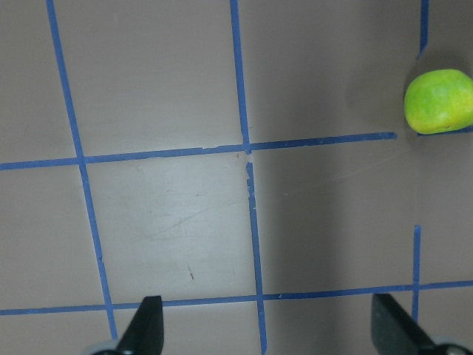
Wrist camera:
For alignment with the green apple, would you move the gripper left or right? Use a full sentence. Relative to the gripper, the green apple is on the right.
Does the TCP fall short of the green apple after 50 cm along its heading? No.
